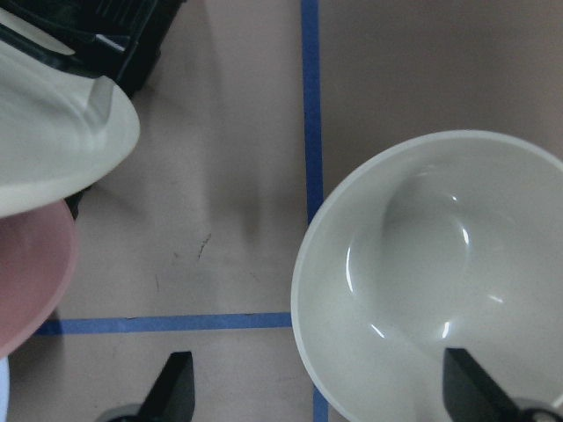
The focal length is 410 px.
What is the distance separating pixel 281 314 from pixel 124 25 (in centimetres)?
18.7

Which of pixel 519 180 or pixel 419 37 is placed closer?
pixel 519 180

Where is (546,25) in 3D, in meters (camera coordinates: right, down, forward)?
(0.152, -0.108, 0.235)

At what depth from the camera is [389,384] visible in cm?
22.7

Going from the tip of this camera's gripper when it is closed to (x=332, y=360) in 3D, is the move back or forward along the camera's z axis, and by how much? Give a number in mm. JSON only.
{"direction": "forward", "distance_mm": 53}

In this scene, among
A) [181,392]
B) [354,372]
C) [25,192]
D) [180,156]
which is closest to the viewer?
[25,192]

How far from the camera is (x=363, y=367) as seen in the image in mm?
227

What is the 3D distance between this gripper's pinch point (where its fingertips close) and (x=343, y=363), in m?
0.066

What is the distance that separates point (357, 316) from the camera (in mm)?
247

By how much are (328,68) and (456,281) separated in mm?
154

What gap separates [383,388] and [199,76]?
203mm

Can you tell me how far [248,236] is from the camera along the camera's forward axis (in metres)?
0.251

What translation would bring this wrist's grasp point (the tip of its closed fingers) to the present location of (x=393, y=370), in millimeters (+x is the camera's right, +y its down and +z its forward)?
(51, 35, 77)

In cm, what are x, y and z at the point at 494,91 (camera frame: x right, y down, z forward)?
(12.4, -7.1, 24.0)

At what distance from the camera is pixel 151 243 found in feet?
0.820

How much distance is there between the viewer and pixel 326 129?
241 millimetres

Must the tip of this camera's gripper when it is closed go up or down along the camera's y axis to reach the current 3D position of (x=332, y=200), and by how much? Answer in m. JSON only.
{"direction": "up", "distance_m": 0.063}

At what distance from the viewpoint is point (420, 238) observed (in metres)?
0.253

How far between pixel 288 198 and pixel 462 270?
0.390 ft

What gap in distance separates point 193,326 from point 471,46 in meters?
0.238

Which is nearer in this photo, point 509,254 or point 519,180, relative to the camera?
point 519,180

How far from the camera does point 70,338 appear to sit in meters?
0.259

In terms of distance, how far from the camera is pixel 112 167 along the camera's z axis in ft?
0.497

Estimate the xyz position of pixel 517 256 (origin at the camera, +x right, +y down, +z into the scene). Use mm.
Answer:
(133, 25, 233)

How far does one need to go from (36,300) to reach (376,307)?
0.603 ft

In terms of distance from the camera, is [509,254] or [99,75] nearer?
[99,75]

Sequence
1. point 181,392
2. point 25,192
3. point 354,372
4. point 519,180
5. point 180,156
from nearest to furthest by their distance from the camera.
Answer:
1. point 25,192
2. point 181,392
3. point 519,180
4. point 354,372
5. point 180,156
